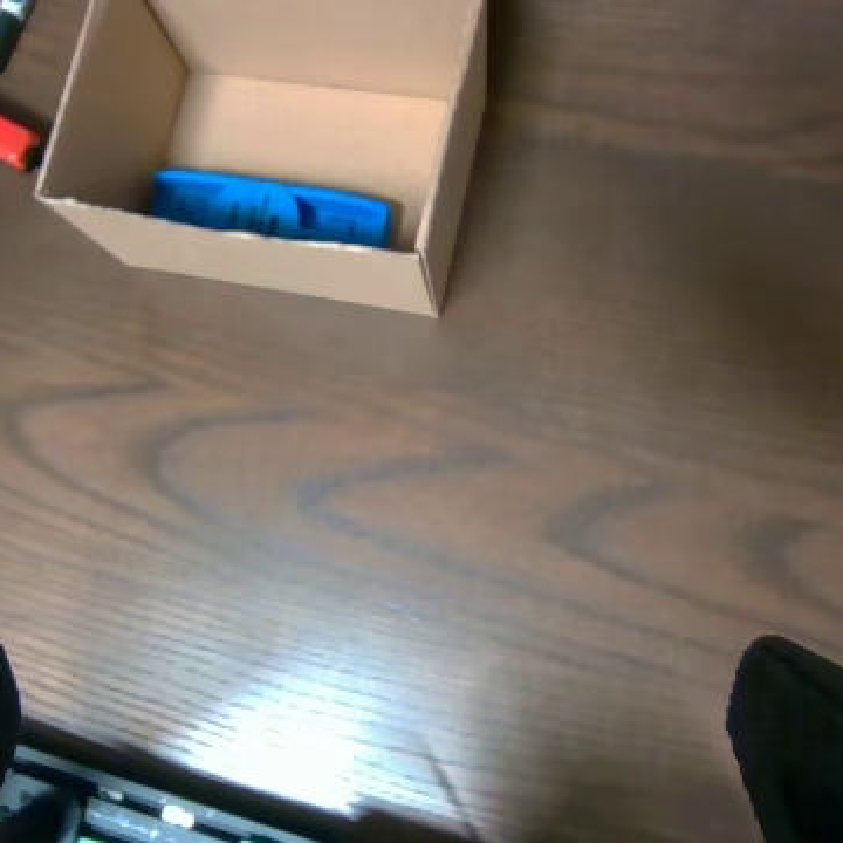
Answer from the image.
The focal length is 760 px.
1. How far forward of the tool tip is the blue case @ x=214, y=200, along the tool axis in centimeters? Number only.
36.2
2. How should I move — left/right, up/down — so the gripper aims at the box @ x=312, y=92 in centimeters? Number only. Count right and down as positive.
-3.5, -6.0
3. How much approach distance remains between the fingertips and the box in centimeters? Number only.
42.3
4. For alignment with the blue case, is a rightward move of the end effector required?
No
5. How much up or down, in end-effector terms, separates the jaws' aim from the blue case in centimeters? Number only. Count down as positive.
-0.6
